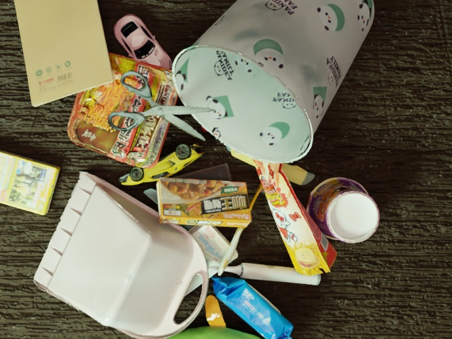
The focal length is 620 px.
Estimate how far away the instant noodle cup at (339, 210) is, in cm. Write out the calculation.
Opposite edges: (307, 210), (379, 210)
Actual span parallel to the image plane ~ 11.9 cm
Span in the image = 379 - 307 = 72 px
Distance from the camera = focal length * actual span / span in the image = 620 * 11.9 / 72 = 102.5 cm
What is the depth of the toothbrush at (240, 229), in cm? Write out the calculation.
Opposite edges: (263, 186), (218, 276)
Actual span parallel to the image plane ~ 17.0 cm
Span in the image = sqrt((263 - 218)**2 + (276 - 186)**2) = 101 px
Distance from the camera = focal length * actual span / span in the image = 620 * 17.0 / 101 = 104.4 cm
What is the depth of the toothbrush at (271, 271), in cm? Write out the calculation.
Opposite edges: (207, 267), (321, 277)
Actual span parallel to the image plane ~ 19.3 cm
Span in the image = sqrt((321 - 207)**2 + (277 - 267)**2) = 114 px
Distance from the camera = focal length * actual span / span in the image = 620 * 19.3 / 114 = 105.0 cm
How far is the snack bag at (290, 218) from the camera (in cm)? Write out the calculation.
Opposite edges: (255, 160), (326, 272)
Actual span parallel to the image plane ~ 21.8 cm
Span in the image = sqrt((326 - 255)**2 + (272 - 160)**2) = 133 px
Distance from the camera = focal length * actual span / span in the image = 620 * 21.8 / 133 = 101.6 cm
